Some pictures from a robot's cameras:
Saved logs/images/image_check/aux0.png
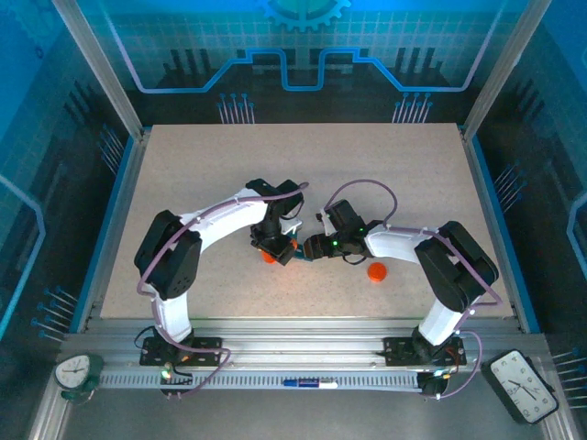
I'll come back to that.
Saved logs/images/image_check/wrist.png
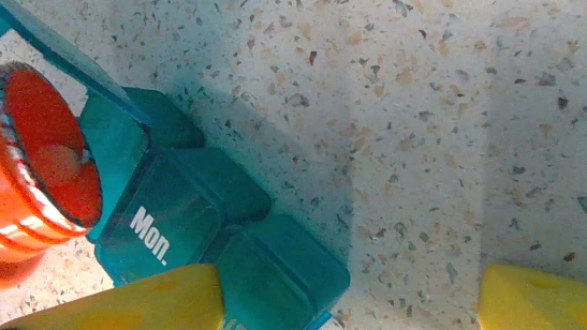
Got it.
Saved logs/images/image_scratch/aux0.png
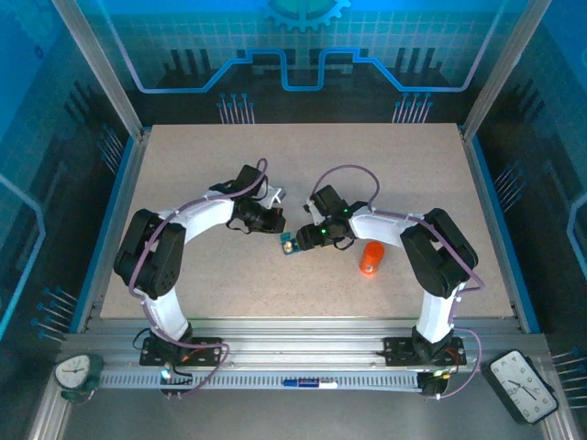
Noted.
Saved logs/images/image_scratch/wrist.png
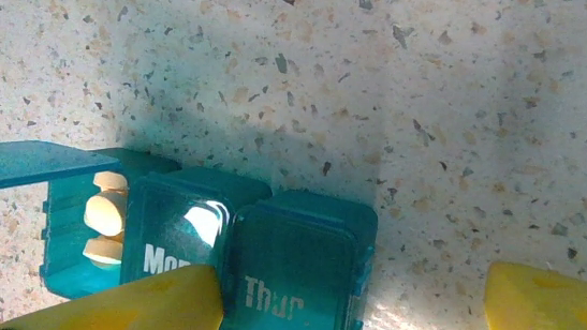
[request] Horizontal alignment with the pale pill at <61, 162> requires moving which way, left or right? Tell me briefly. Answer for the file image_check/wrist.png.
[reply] I'd say left.
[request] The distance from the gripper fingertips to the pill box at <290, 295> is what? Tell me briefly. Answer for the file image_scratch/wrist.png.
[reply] Approximately 1.4 cm.
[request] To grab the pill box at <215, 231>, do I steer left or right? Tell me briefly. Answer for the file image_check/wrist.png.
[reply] Left!
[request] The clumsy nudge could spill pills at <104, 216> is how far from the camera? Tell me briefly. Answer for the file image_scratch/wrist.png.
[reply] About 10.6 cm.
